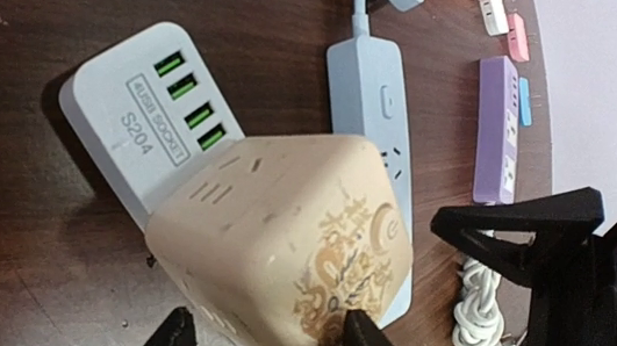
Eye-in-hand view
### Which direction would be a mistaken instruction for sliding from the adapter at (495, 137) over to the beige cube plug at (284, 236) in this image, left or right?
right

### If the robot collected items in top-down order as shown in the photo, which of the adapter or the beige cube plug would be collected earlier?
the adapter

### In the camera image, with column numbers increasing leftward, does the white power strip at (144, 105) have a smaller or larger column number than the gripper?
larger

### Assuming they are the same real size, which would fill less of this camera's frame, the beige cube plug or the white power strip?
the white power strip

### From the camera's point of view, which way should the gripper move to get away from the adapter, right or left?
left

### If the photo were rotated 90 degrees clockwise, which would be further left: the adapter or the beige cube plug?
the beige cube plug

